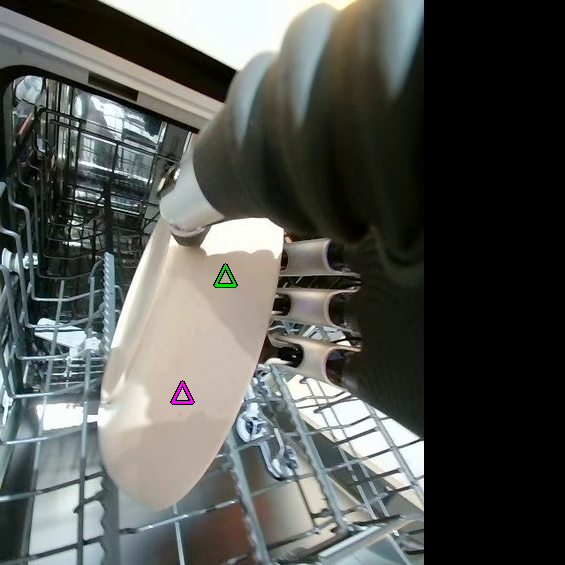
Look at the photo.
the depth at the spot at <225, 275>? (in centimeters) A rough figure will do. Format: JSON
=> {"result_cm": 11}
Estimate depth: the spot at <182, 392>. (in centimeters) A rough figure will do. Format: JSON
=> {"result_cm": 11}
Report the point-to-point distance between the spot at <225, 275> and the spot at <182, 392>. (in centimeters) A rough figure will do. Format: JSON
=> {"result_cm": 5}
